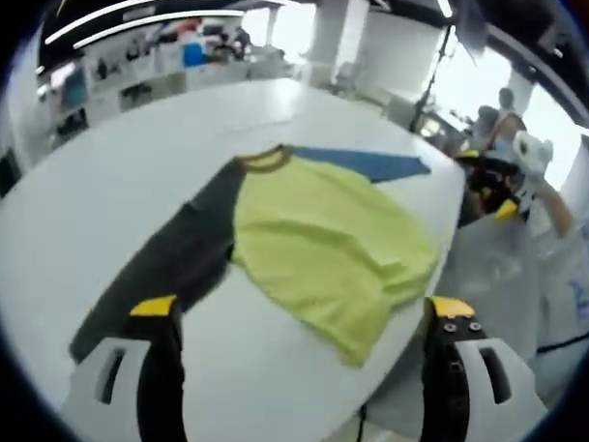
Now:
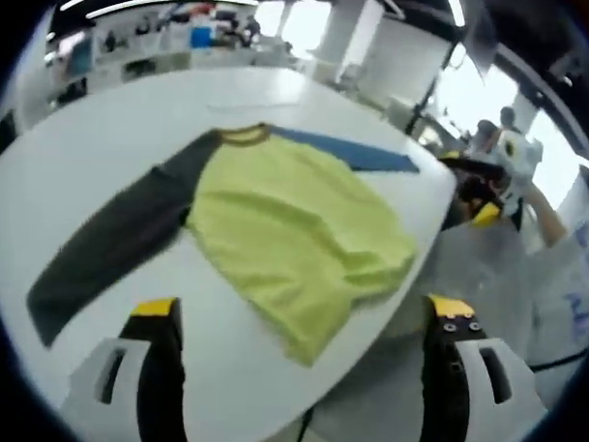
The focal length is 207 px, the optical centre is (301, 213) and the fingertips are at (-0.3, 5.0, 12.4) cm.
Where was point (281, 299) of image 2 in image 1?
[330, 315]
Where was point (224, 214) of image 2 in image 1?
[265, 244]
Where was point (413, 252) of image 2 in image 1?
[436, 256]
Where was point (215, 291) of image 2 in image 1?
[270, 317]
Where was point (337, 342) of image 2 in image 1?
[380, 345]
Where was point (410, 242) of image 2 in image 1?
[432, 246]
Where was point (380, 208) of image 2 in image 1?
[402, 217]
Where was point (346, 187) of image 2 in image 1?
[369, 200]
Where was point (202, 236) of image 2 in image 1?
[250, 269]
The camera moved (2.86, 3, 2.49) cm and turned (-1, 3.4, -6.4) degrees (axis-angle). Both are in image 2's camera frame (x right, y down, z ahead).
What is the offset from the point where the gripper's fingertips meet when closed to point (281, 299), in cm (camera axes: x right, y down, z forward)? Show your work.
Match in image 1: (330, 315)
Lens distortion: too large to triangulate
Depth: about 20.1 cm
Right of the camera: about -2.1 cm
Down from the camera: about 8.9 cm
Offset = (right, down, depth) - fingertips = (-2.1, 8.9, 20.1) - (-0.3, 5.0, 12.4) = (-1.8, 3.9, 7.7) cm
Between the fingers? no
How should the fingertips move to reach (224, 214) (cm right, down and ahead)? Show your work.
Match in image 1: (265, 244)
Lens distortion: too large to triangulate
Depth: about 24.8 cm
Right of the camera: about -9.6 cm
Down from the camera: about 0.0 cm
Offset = (right, down, depth) - fingertips = (-9.6, 0.0, 24.8) - (-0.3, 5.0, 12.4) = (-9.3, -5.0, 12.4) cm
Between the fingers? no
